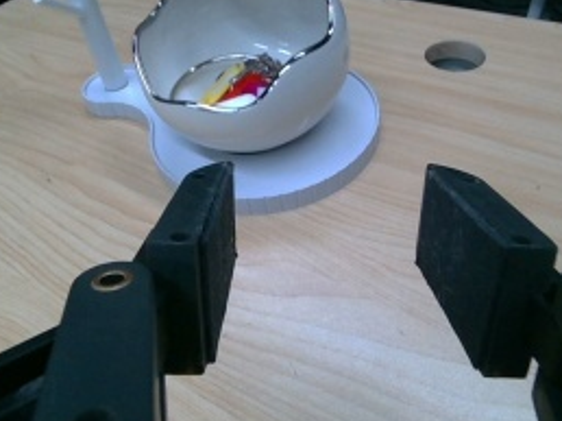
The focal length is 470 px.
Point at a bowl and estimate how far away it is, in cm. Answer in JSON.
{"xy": [240, 38], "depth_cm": 35.8}
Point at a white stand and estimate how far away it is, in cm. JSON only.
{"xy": [290, 175], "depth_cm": 30.1}
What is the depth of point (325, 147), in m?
0.316
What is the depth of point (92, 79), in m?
0.413
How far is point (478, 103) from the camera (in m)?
0.353
